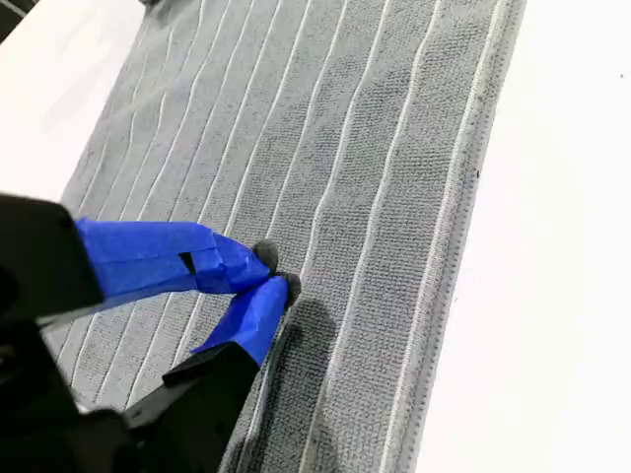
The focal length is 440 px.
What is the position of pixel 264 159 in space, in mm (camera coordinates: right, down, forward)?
(-24, -33, 192)

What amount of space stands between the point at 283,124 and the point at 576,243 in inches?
5.05

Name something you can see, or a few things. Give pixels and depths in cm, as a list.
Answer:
- striped towel [375, 148]: 16.4 cm

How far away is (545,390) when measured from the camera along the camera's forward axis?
0.354 ft

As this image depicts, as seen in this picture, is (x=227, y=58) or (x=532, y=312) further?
(x=227, y=58)

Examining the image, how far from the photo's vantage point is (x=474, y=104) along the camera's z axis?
0.145m

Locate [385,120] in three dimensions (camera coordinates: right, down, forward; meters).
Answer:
(0.025, -0.043, 0.166)

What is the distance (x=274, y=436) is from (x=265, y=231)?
0.073m

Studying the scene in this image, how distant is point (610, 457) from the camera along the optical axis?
0.096 m

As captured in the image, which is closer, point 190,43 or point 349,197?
point 349,197

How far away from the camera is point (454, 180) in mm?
141

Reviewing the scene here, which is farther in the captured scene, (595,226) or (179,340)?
(179,340)

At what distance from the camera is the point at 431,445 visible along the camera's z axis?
0.118 m

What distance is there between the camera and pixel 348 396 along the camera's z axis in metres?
0.132

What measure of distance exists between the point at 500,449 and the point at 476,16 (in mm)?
139

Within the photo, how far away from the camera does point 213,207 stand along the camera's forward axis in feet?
0.638

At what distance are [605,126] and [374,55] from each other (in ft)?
0.308

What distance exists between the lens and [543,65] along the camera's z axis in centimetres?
13.6
